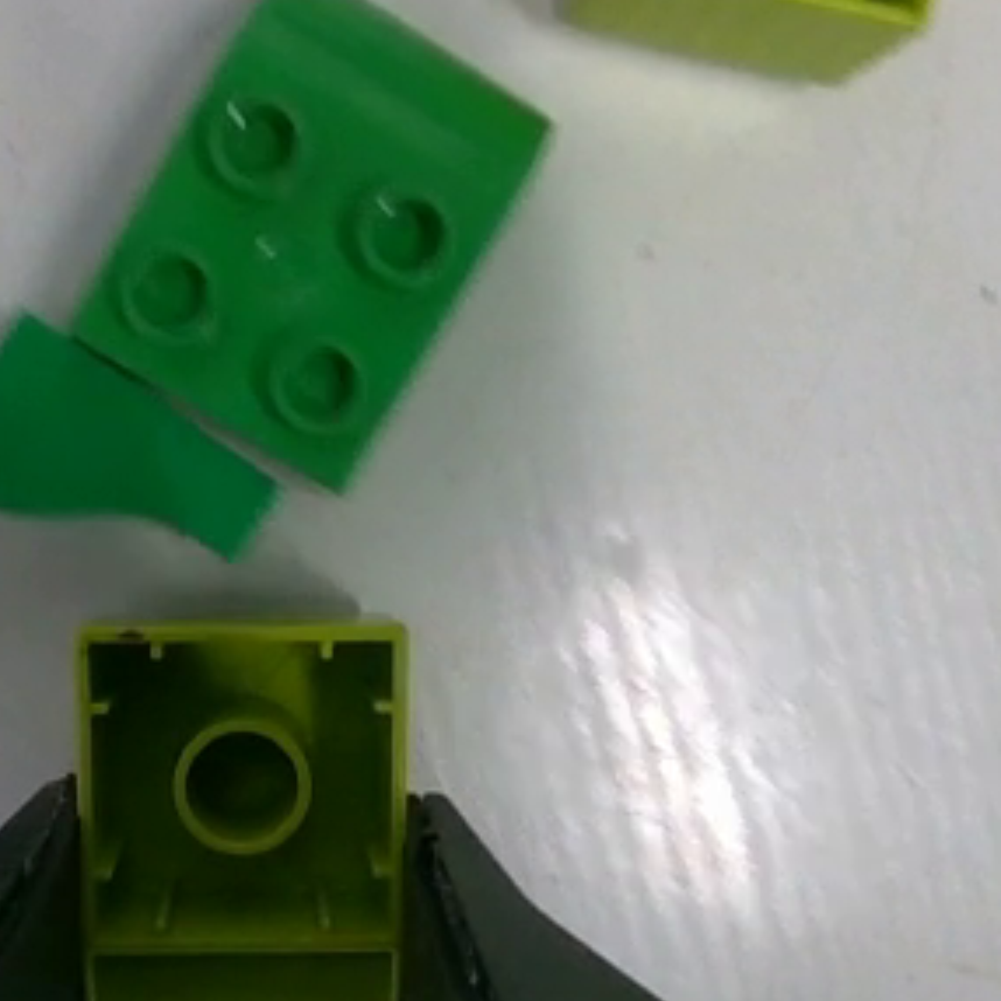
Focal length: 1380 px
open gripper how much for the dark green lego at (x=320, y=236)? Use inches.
1.2 inches wide.

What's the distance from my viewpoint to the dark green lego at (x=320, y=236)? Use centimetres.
Roughly 12.8 centimetres from the viewpoint.

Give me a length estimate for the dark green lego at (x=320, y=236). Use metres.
Roughly 0.043 metres at its longest.

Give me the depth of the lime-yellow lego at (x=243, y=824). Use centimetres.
Close to 13.8 centimetres.

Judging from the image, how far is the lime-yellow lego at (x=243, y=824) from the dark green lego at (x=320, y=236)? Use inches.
They're about 2.3 inches apart.

